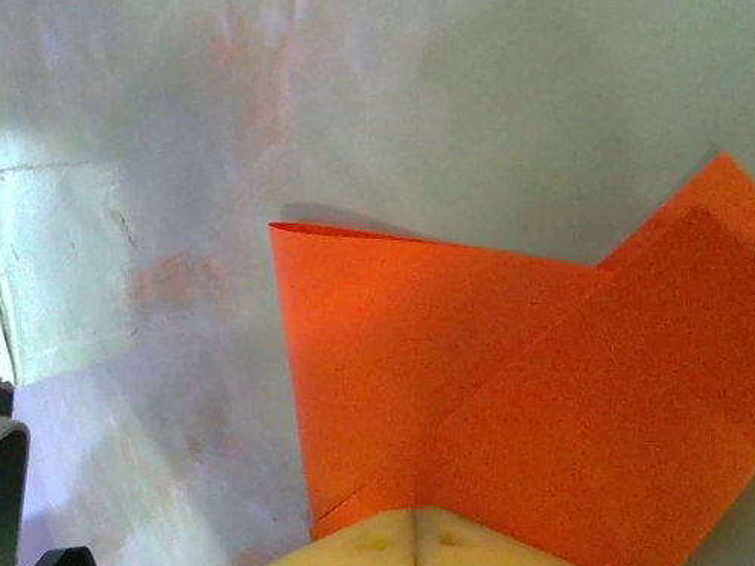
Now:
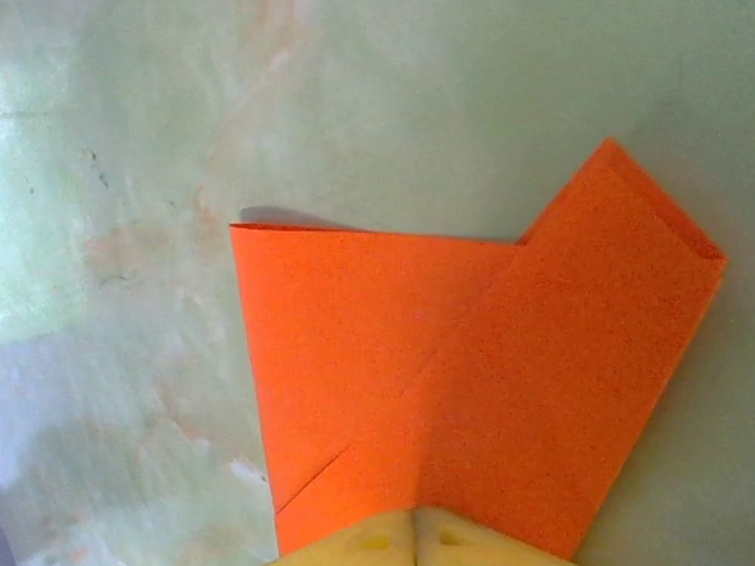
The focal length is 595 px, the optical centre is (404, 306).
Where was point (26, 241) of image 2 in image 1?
[69, 288]
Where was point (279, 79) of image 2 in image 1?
[267, 171]
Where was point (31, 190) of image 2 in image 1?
[72, 245]
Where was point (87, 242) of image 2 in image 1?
[119, 294]
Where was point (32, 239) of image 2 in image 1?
[74, 287]
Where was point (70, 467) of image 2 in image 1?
[112, 496]
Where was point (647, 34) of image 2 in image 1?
[547, 163]
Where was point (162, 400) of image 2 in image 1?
[186, 441]
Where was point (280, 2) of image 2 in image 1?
[265, 106]
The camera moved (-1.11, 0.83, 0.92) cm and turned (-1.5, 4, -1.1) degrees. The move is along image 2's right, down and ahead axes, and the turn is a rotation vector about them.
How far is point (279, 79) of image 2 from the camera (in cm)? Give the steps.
Match in image 1: (267, 171)
Lens distortion: small
With the camera's turn undone = (267, 171) rotated by (1.5, -4, 1.1) degrees = (224, 149)
Shift in y = 149 - 79 = 70 px
Pixels from centre = 149 - 306 = -157 px
Depth = (focal length * move down - pixels from centre * move ahead) / shift = (595 * 0.83 - (-157) * 0.92) / 70 = (493.85 - (-144.44)) / 70 = 638.29 / 70 = 9.1 cm
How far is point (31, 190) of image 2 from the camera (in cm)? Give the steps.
Match in image 1: (72, 245)
Lens distortion: small
With the camera's turn undone = (72, 245) rotated by (1.5, -4, 1.1) degrees = (15, 219)
Shift in y = 219 - 190 = 29 px
Pixels from centre = 219 - 306 = -87 px
Depth = (focal length * move down - pixels from centre * move ahead) / shift = (595 * 0.83 - (-87) * 0.92) / 29 = (493.85 - (-80.04)) / 29 = 573.89 / 29 = 19.8 cm
